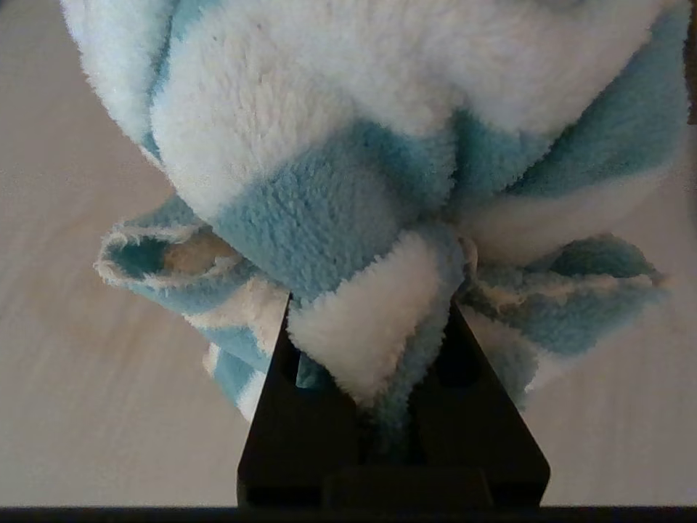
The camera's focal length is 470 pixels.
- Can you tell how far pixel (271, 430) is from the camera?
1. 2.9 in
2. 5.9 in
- 1
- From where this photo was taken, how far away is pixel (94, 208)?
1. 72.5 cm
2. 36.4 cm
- 2
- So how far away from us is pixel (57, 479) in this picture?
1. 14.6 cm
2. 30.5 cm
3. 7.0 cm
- 2
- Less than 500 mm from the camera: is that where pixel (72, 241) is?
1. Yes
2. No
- 1
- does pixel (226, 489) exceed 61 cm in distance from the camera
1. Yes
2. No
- 2
